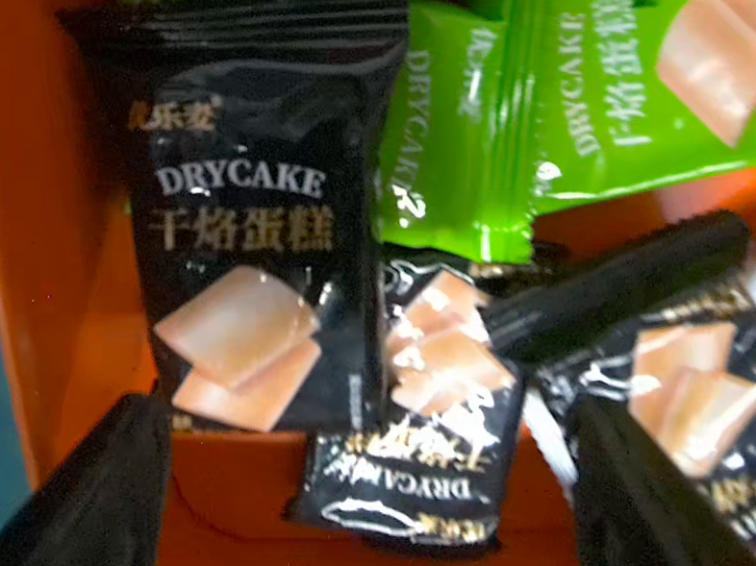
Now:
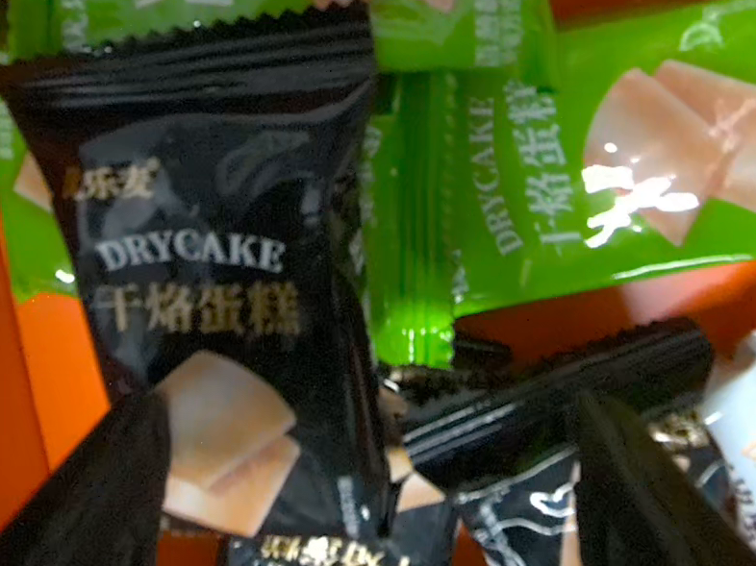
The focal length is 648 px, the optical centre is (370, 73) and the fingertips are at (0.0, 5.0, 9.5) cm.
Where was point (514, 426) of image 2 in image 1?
[576, 311]
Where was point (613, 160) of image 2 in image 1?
[680, 71]
